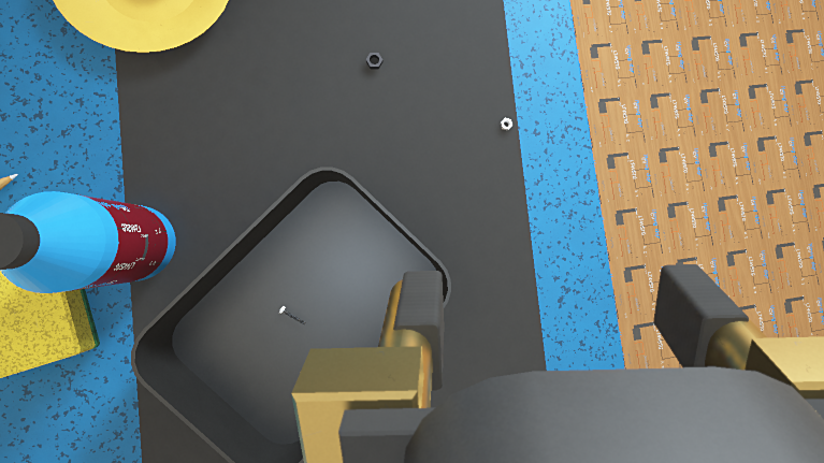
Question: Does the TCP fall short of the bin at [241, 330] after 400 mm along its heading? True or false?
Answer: False.

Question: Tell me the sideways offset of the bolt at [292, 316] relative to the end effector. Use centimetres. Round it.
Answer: Left 16 cm.

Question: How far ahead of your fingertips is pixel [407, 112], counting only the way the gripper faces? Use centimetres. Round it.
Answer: 33 cm.

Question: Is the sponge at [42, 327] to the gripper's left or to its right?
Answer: Left.

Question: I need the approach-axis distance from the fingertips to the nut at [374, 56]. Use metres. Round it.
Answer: 0.34 m.

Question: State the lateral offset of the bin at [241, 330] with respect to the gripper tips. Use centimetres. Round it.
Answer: Left 20 cm.

